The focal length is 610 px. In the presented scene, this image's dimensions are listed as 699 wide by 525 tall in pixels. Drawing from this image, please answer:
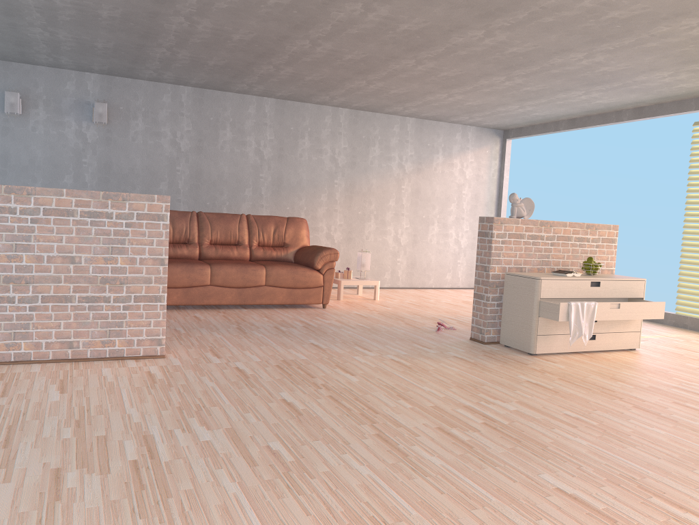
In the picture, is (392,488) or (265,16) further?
(265,16)

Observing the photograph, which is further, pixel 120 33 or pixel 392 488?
pixel 120 33

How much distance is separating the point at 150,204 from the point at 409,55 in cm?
285

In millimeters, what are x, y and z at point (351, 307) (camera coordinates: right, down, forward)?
(27, 497, 6724)

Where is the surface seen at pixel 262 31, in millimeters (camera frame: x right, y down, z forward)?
(-718, -1902, 4997)

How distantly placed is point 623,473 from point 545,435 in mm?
446

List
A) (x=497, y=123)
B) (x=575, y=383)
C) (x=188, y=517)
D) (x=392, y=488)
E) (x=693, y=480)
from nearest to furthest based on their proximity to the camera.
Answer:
(x=188, y=517) → (x=392, y=488) → (x=693, y=480) → (x=575, y=383) → (x=497, y=123)

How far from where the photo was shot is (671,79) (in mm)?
5779

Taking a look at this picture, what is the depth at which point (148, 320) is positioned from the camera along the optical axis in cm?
390

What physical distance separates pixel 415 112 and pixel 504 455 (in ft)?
20.8

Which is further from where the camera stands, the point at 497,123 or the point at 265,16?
the point at 497,123

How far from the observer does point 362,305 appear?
6930mm

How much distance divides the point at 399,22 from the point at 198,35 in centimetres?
179

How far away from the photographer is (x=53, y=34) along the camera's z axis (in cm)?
543

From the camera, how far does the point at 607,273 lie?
553 centimetres

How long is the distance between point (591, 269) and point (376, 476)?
3461 mm

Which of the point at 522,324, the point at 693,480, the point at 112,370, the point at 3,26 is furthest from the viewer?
the point at 3,26

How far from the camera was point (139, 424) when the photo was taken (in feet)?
8.96

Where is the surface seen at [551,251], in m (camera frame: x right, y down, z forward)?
(1.74, -0.09, 5.23)

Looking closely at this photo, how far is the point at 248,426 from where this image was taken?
9.13ft

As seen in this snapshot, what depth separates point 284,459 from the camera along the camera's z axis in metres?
2.43

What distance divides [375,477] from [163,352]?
213 cm

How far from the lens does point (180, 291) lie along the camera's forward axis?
5.85 m
